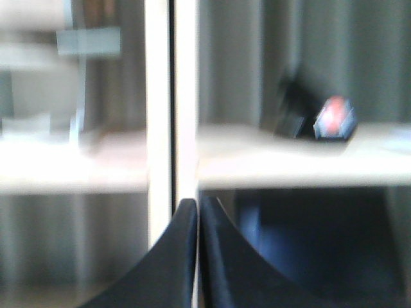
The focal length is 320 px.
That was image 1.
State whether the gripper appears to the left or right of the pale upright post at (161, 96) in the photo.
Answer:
right
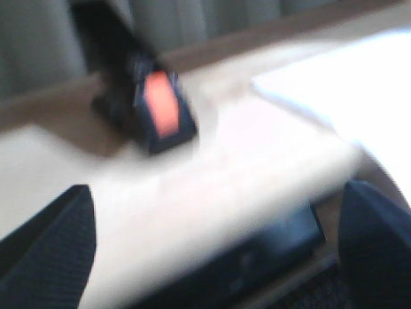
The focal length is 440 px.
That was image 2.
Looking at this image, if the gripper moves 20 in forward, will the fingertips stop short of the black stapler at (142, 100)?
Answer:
no
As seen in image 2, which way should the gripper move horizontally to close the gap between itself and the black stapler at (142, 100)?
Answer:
left
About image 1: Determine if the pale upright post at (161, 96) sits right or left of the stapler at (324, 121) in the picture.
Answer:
left
